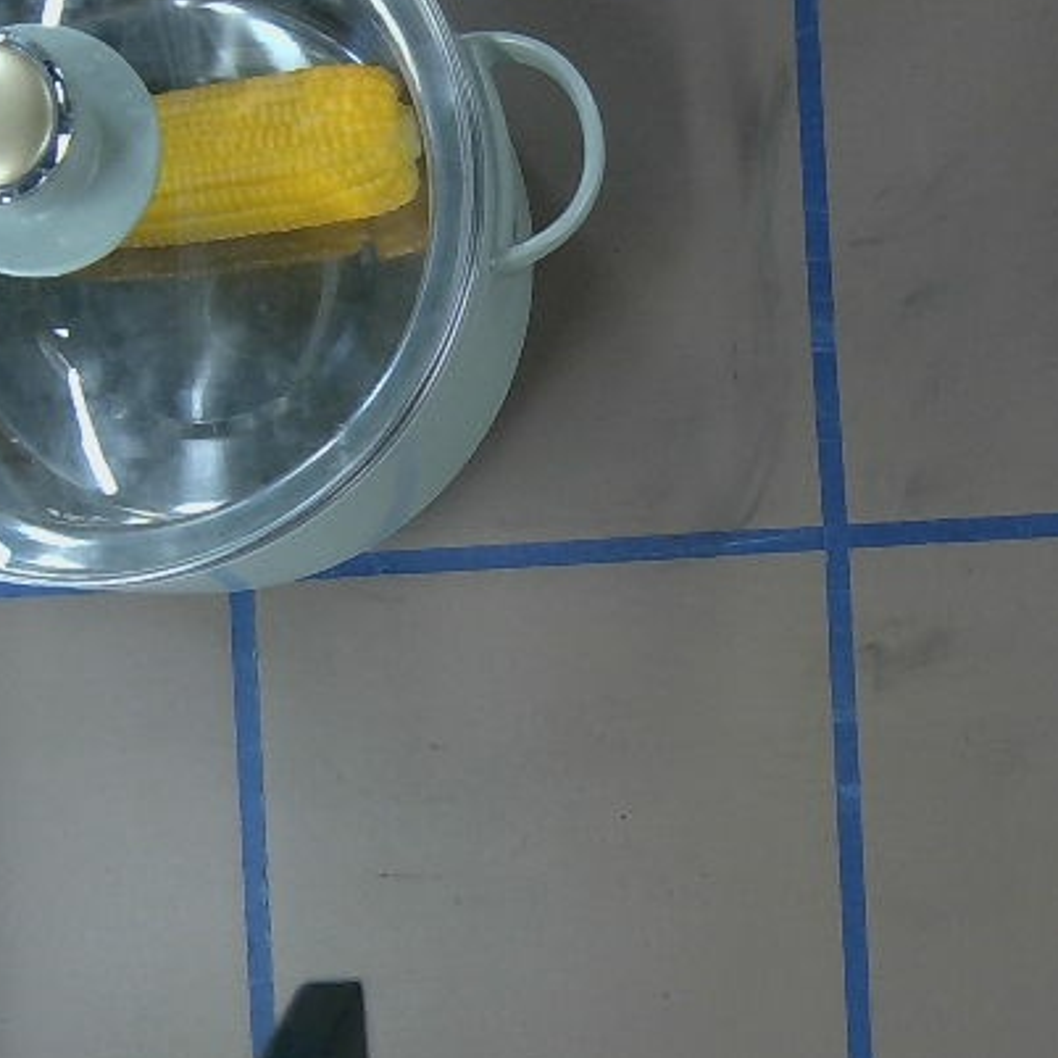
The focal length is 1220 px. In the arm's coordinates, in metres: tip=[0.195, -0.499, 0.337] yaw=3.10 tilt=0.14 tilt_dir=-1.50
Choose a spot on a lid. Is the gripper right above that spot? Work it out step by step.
Lid: pixel (188, 419)
Going straight down, the gripper lands at: (684, 728)
Error right in the image ≈ -0.182 m
Error up in the image ≈ 0.122 m
Image right, in the arm's axes = (cos(yaw), sin(yaw)) = (cos(3.10), sin(3.10)) = (-0.999, 0.042)
Image up, in the arm's axes = (-sin(yaw), cos(yaw)) = (-0.042, -0.999)
Move = error right * image right + error up * image up = -0.182 * (-0.999, 0.042) + 0.122 * (-0.042, -0.999) = (0.177, -0.130) m
New position = tip + move = (0.195, -0.499) + (0.177, -0.130) = (0.372, -0.629) m
Length of the move = sqrt(0.177^2 + (-0.130)^2) = 0.220 m
Lined up (within 0.02 m)? 0.220 >= 0.02, so no
